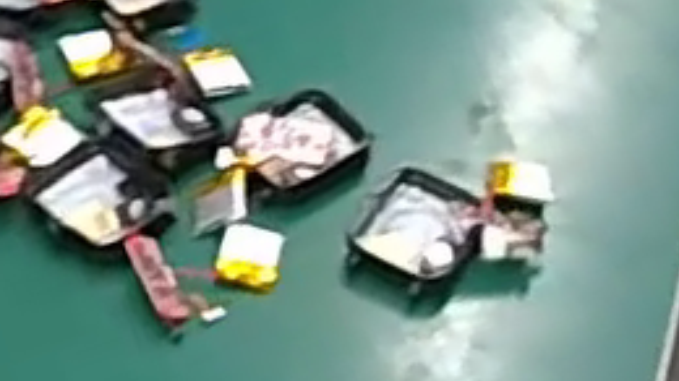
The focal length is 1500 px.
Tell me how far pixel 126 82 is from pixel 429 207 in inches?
4.70

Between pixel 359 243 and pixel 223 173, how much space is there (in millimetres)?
53

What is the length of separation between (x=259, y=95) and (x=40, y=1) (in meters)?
0.09

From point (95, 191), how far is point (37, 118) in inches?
1.46

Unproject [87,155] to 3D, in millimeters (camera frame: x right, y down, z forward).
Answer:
(-85, -12, 514)

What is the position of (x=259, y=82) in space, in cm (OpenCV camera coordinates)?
(-2.9, -3.9, 54.6)

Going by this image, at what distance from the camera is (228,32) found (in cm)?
56.8

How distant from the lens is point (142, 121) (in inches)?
20.67

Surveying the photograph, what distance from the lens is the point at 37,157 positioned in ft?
1.66

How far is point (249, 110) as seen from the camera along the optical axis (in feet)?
1.74

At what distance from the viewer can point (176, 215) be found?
496 mm

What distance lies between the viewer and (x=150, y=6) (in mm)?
565

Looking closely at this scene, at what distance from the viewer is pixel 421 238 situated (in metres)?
0.49

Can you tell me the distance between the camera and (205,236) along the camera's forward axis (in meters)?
0.49

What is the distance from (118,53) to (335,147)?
0.09 m

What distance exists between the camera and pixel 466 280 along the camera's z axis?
19.87 inches

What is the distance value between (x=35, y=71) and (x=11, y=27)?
0.03 meters

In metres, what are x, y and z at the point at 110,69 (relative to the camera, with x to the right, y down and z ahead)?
(-0.082, -0.043, 0.542)
